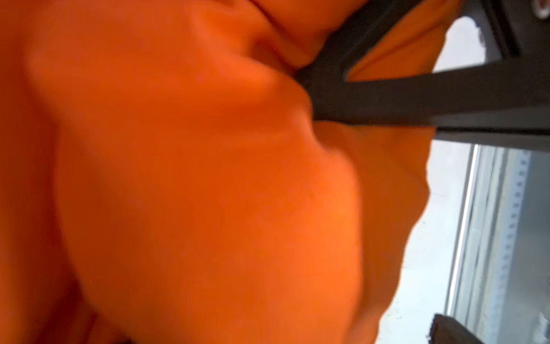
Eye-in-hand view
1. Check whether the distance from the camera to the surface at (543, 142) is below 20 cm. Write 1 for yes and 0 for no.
1
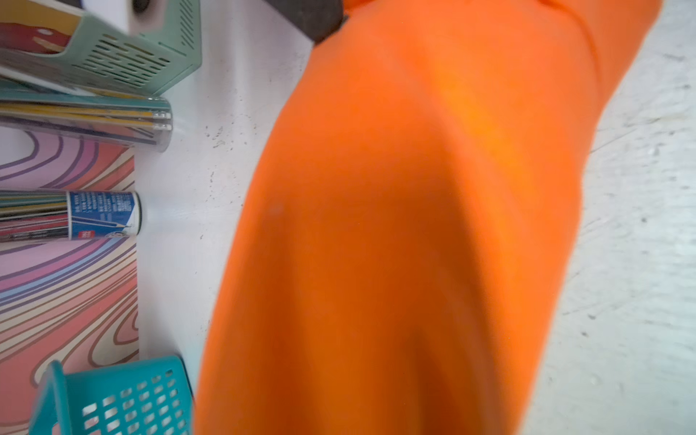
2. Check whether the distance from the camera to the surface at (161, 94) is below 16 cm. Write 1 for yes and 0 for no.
0
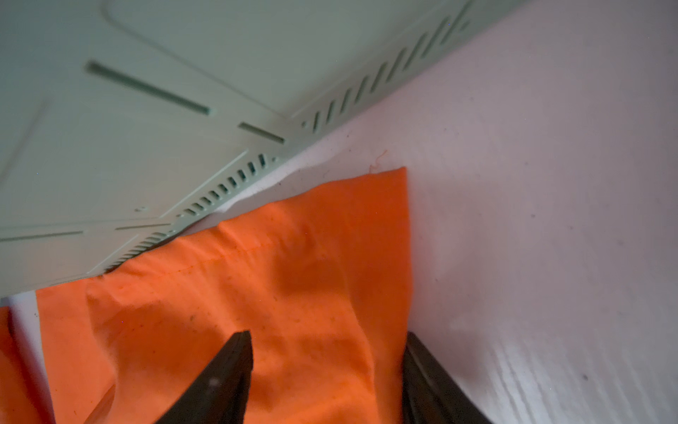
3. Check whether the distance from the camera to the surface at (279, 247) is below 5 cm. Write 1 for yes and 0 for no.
0
